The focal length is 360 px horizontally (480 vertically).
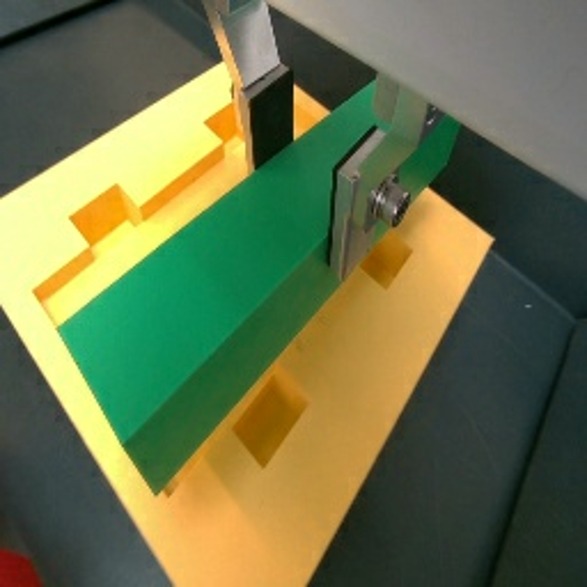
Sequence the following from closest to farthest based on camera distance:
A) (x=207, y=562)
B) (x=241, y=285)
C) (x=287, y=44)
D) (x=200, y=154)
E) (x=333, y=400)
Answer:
(x=241, y=285)
(x=207, y=562)
(x=333, y=400)
(x=200, y=154)
(x=287, y=44)

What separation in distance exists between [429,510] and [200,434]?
0.16 m

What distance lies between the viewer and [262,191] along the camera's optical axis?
0.13m

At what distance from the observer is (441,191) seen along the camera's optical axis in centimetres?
31.1

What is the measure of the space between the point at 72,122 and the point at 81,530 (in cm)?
26.7

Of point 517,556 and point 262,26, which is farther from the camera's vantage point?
point 517,556

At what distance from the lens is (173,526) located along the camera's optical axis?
14.4 centimetres

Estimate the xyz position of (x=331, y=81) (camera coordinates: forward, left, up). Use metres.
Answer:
(0.328, -0.041, 0.146)

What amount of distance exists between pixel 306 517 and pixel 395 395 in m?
0.06

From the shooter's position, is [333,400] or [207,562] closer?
[207,562]

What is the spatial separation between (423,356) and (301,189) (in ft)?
0.33

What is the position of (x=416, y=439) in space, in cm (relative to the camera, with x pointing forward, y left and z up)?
(22.6, -8.2, -7.0)

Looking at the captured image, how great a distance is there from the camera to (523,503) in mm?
204

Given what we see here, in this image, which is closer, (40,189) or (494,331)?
(40,189)

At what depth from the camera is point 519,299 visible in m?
0.28

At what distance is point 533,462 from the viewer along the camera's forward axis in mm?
218

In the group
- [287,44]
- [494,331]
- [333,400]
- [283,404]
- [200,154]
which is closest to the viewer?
[333,400]

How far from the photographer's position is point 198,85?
0.906 ft

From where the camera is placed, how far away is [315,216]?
0.13m

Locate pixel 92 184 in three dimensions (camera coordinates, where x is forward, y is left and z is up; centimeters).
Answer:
(22.1, 12.1, 5.1)

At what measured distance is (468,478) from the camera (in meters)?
0.22

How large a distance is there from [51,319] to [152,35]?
31.3 centimetres

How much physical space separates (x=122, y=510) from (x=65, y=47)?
366 mm
